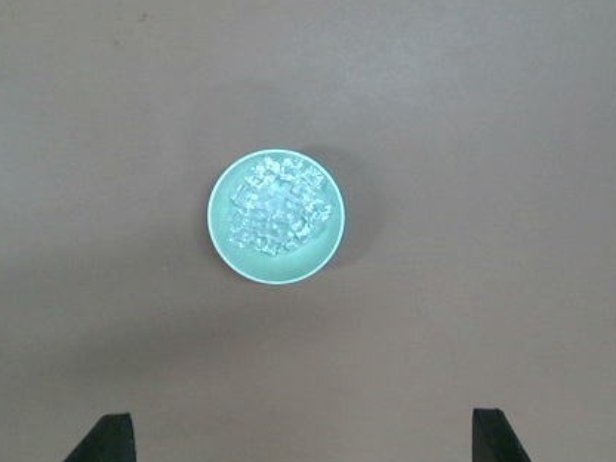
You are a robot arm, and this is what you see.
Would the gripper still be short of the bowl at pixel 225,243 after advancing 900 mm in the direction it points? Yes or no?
no
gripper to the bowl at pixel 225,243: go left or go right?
The bowl at pixel 225,243? left.
